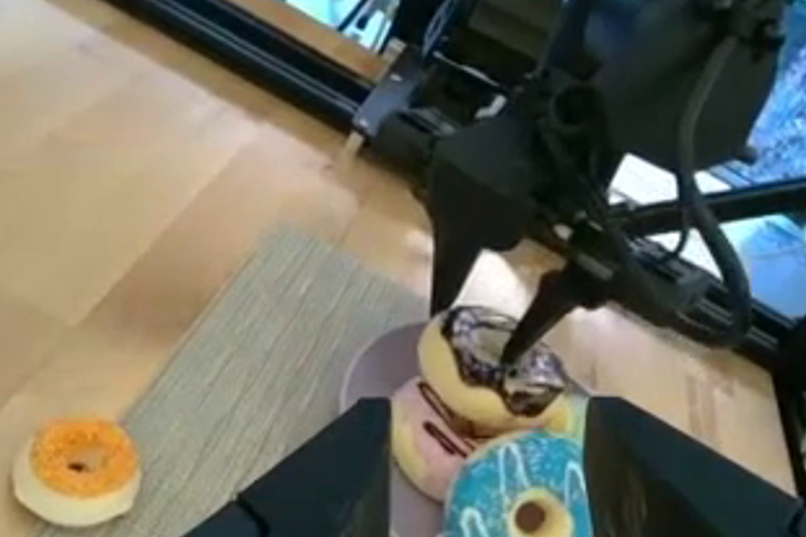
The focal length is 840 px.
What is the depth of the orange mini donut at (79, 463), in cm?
33.9
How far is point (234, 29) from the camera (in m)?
0.728
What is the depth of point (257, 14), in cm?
76.5
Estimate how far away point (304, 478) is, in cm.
7.9
